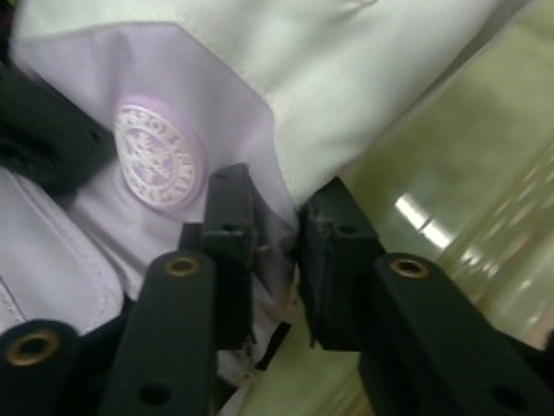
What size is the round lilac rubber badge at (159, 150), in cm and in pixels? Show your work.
Real size ≈ 2.5 cm
Edge pixels: (147, 99), (174, 208)
Size in the image = √((174 - 147)² + (208 - 99)²) = 112 px
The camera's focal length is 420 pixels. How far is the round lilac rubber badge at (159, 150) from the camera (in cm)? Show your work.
Distance = focal length · real size / size in the image = 420 · 2.5 / 112 = 9.4 cm
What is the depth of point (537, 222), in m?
0.15
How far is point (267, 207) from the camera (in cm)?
9.1
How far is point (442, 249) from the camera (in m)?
0.15
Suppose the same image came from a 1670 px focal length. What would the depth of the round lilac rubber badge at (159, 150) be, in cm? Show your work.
Distance = focal length · real size / size in the image = 1670 · 2.5 / 112 = 37.3 cm
